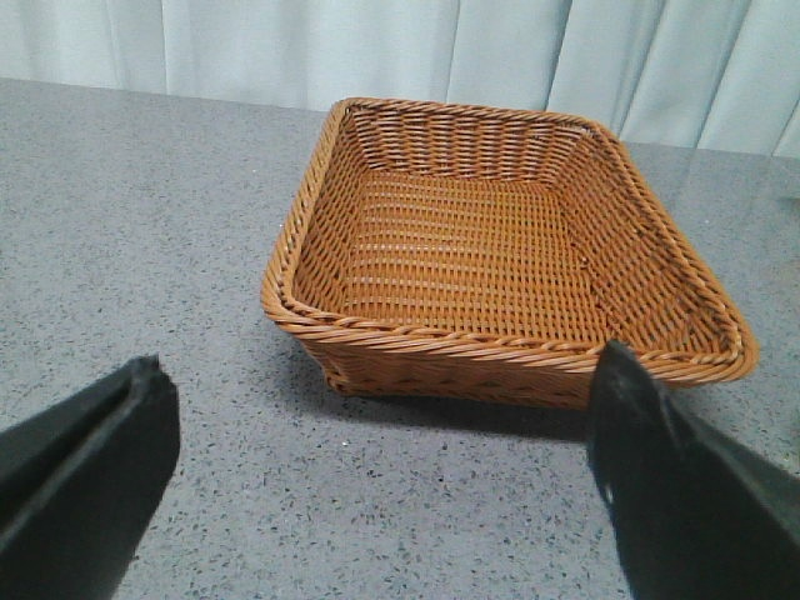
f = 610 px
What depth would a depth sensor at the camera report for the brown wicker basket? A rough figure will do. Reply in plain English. Looking through the camera, the brown wicker basket is about 45 cm away.
